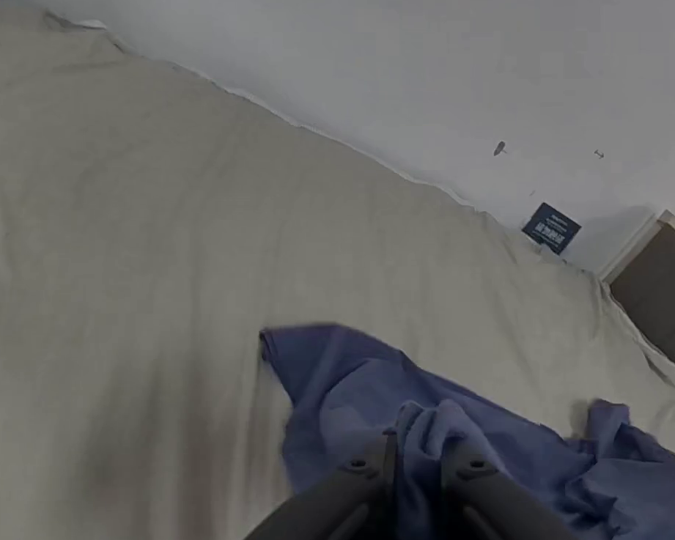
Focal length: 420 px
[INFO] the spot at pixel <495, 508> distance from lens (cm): 7.0
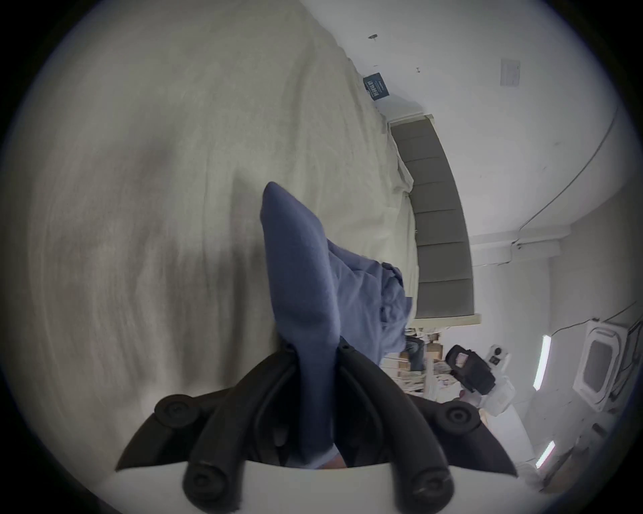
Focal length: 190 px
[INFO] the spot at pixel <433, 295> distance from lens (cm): 72.7
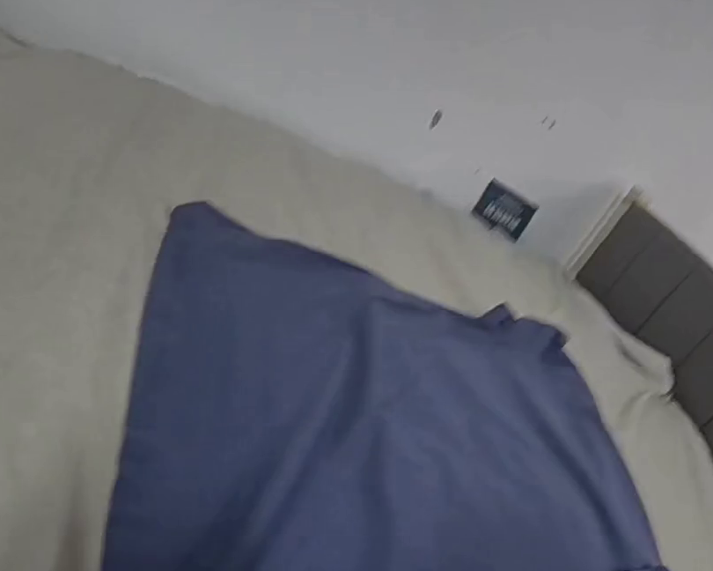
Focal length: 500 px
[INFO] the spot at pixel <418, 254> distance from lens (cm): 79.6
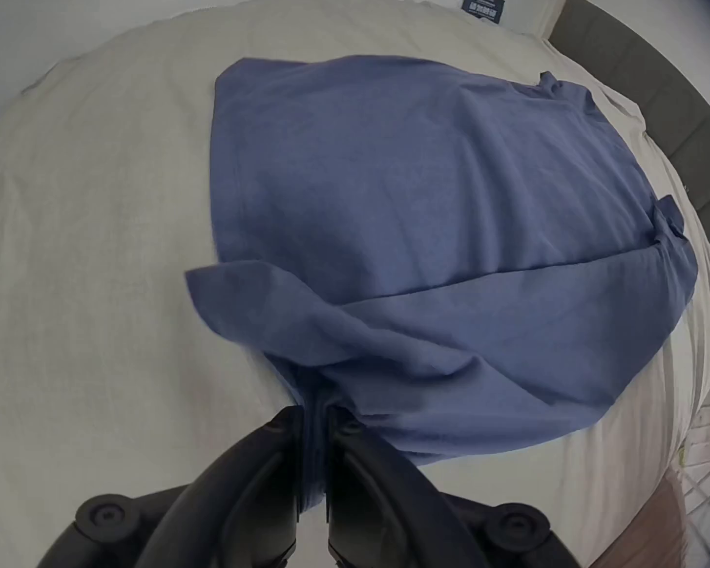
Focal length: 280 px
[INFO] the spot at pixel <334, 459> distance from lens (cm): 7.7
